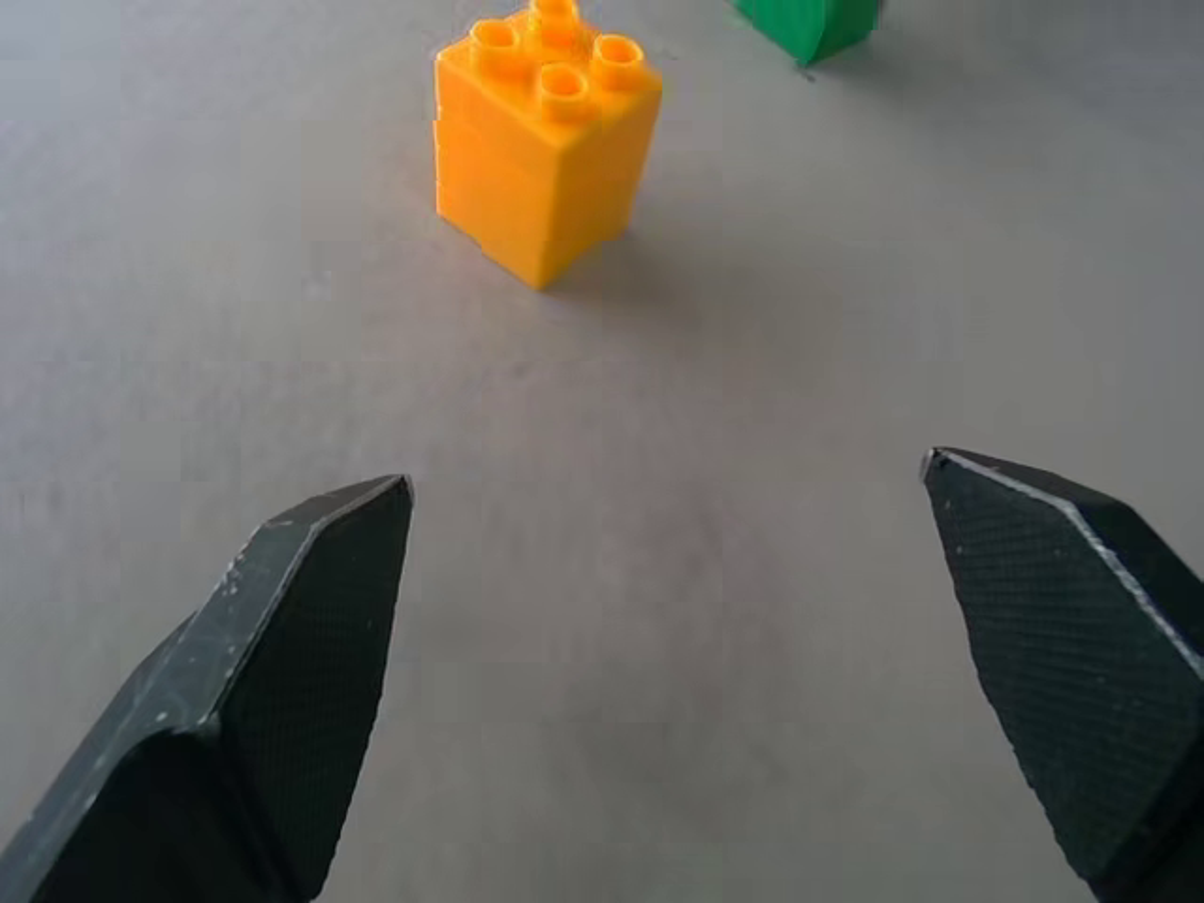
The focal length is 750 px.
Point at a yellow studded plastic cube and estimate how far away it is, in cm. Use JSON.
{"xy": [550, 102], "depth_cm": 12.4}
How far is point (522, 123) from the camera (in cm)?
12.7
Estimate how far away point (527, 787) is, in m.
0.10
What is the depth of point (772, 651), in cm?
12.1
